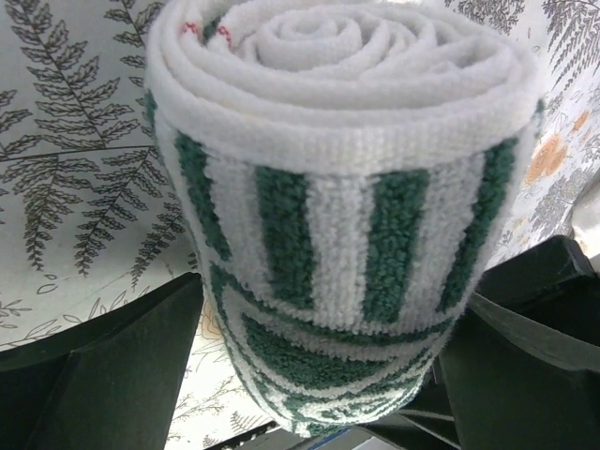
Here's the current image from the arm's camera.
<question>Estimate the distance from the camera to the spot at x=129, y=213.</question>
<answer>0.125 m</answer>
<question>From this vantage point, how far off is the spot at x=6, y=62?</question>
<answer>0.088 m</answer>
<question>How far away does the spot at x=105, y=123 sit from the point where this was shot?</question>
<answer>0.107 m</answer>
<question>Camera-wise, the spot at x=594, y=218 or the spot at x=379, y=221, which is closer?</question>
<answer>The spot at x=379, y=221</answer>
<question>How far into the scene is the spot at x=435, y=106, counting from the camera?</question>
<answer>0.060 m</answer>
